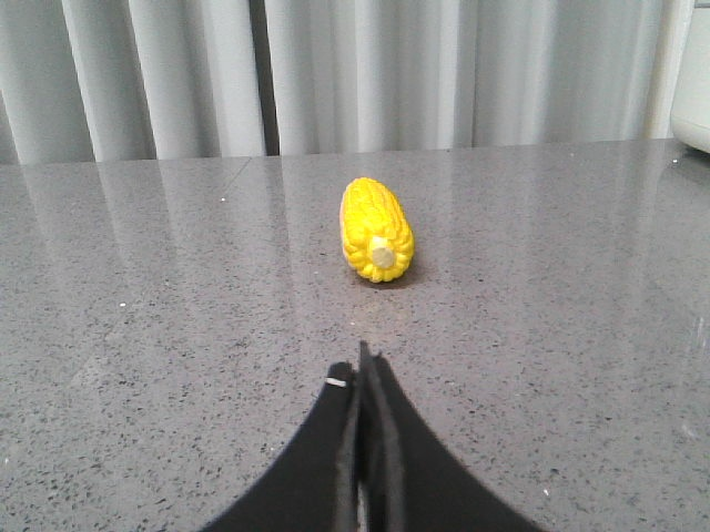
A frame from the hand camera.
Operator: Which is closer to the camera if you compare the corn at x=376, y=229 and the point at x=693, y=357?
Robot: The point at x=693, y=357.
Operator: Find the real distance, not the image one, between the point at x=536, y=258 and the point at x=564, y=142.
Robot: 42.7 cm.
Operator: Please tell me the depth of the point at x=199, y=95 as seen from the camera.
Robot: 76.2 cm.
